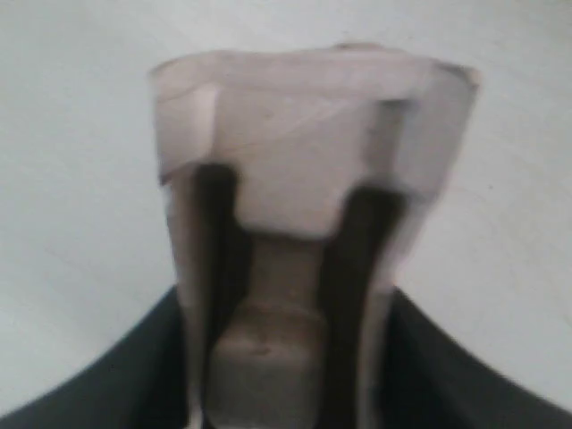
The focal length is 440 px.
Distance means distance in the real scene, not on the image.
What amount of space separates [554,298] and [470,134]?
0.179 ft

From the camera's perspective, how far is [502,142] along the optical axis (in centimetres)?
13.7

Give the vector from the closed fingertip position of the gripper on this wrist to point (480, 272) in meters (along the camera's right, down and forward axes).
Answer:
(0.060, -0.009, 0.015)

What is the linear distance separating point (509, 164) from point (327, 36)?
0.233ft

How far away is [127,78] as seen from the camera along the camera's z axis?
16.0cm

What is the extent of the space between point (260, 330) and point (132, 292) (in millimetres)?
78

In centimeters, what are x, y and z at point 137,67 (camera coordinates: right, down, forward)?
(-5.3, -4.6, 16.0)

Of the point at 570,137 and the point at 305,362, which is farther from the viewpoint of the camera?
the point at 570,137

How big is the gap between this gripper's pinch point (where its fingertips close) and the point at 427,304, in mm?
48

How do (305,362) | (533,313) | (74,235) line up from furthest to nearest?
(74,235) → (533,313) → (305,362)

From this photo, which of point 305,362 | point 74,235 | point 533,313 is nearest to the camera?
point 305,362

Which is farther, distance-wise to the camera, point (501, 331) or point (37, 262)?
point (37, 262)

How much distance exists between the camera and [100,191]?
0.521 ft

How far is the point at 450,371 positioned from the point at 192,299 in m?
0.058

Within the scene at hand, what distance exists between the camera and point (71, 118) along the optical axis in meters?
0.163

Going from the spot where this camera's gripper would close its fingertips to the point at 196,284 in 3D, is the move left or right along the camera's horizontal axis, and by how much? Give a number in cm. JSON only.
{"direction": "left", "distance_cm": 2.1}

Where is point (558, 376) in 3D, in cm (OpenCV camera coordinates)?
(8.2, 5.4, 13.2)

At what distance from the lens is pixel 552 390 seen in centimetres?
13.3

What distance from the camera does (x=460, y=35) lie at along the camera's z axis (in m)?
0.141

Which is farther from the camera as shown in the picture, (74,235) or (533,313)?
(74,235)

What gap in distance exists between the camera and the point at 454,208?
0.138m

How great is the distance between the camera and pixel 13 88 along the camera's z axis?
0.167m

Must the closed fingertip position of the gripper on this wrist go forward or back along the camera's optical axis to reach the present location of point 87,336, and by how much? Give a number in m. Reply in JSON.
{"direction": "forward", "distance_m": 0.036}

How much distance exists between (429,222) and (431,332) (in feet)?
0.174

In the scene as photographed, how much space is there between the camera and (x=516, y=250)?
0.134 meters

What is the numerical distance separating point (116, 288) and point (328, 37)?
0.113 m

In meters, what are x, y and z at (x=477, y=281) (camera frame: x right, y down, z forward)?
(0.059, 0.026, 0.135)
